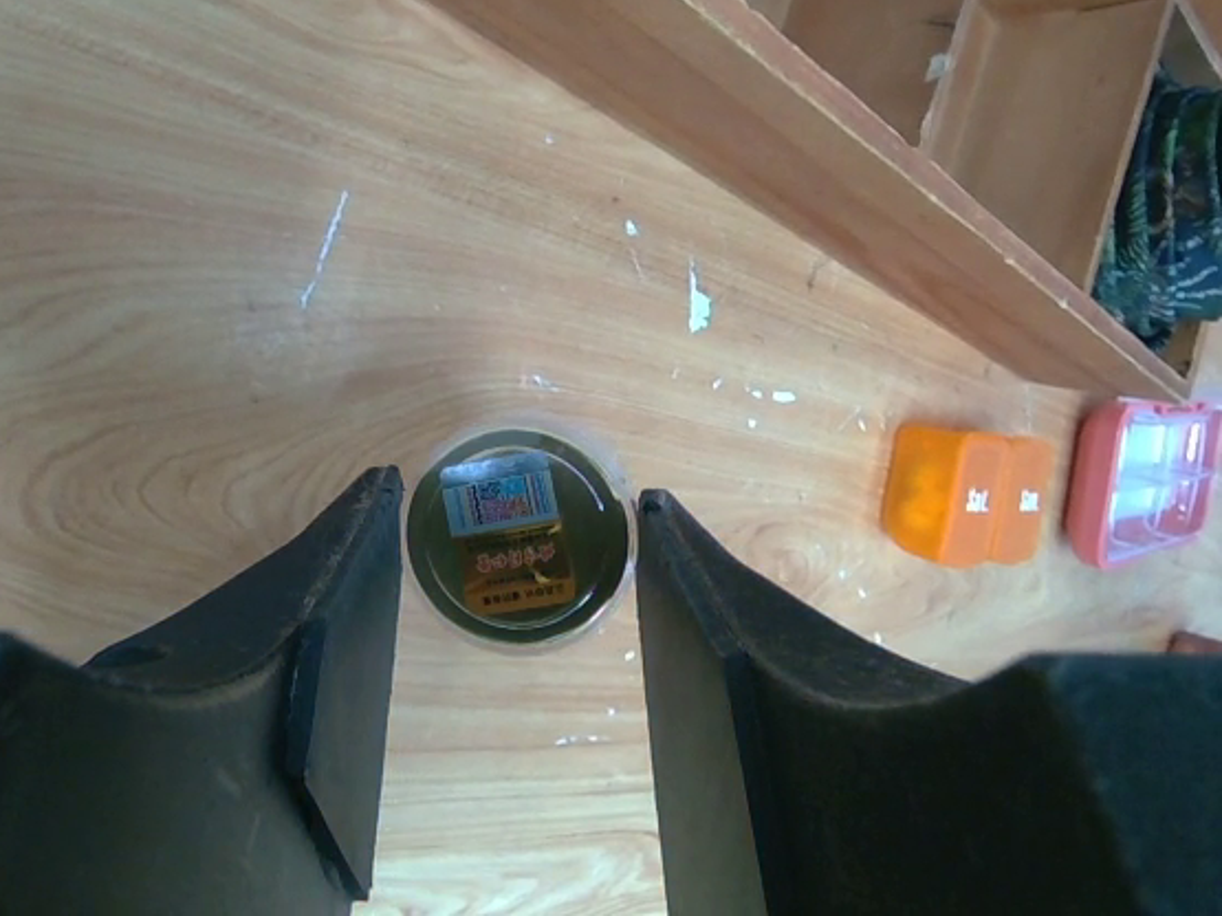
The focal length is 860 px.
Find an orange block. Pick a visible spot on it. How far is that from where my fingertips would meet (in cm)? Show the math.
Where the fingertips would meet: at (526, 502), depth ≈ 14.9 cm
Orange block: at (945, 492), depth ≈ 24.7 cm
Ahead = object depth - fingertip depth = 24.7 - 14.9 = 9.8 cm
Right of the fingertips ≈ 12.0 cm
Down from the fingertips ≈ 0.9 cm
Distance = √(ahead² + right² + down²) = √(9.8² + 12.0² + 0.9²) = 15.5 cm
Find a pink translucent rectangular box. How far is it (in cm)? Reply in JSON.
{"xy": [1146, 454], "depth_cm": 36.0}
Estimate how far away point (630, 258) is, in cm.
19.1
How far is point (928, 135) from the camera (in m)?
0.165
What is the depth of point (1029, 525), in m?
0.270
